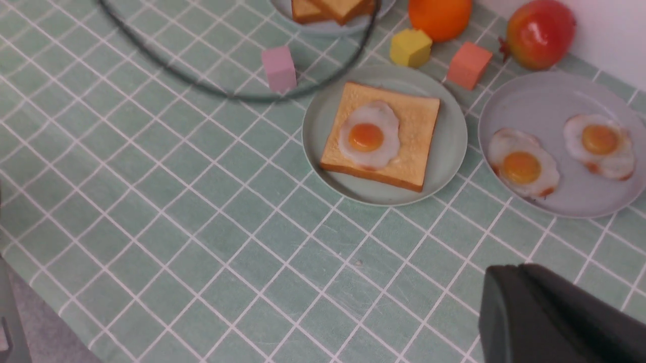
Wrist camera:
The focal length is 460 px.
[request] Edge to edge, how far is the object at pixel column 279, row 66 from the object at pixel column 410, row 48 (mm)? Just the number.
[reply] 121
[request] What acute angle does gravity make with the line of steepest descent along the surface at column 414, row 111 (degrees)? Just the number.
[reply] 86
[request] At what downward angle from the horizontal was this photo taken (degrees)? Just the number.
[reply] 64
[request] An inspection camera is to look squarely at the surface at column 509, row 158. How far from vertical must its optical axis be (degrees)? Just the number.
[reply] 12
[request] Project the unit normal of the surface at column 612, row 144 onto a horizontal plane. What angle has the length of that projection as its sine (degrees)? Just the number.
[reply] 4
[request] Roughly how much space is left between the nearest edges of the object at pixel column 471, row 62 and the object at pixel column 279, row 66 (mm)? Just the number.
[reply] 186
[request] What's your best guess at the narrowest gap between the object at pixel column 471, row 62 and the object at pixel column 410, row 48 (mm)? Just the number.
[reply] 30
